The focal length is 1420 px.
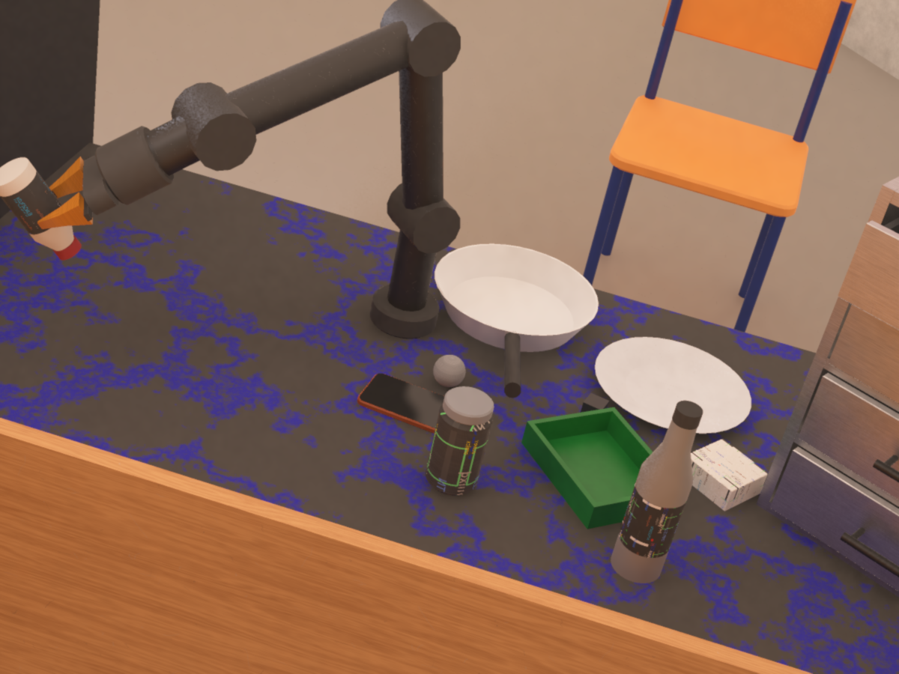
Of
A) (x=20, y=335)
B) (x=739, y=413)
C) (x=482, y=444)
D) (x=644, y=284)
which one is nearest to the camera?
(x=482, y=444)

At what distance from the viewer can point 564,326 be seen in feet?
6.762

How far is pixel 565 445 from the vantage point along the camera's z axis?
1.826 metres

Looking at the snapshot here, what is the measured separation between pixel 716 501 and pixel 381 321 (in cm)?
51.6

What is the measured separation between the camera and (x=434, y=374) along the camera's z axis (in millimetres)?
1877

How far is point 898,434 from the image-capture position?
162.0cm

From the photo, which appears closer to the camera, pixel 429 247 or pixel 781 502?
pixel 781 502

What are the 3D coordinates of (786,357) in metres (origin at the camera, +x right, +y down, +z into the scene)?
(0.500, 0.031, 2.111)

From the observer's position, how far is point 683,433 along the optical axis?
1.539m

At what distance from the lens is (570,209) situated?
3.993 m

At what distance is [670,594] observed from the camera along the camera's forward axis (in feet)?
5.355

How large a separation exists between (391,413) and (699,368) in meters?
0.483

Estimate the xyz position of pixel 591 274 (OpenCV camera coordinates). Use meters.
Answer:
(0.340, -0.150, 3.415)

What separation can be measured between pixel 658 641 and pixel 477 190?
2842mm

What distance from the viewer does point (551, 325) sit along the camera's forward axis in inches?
81.03

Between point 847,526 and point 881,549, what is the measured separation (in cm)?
4.7

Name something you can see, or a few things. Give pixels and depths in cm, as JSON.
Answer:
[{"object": "bottle", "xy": [35, 206], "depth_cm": 159.1}, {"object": "ball", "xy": [449, 371], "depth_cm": 186.3}]

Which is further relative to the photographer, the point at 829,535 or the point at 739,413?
the point at 739,413
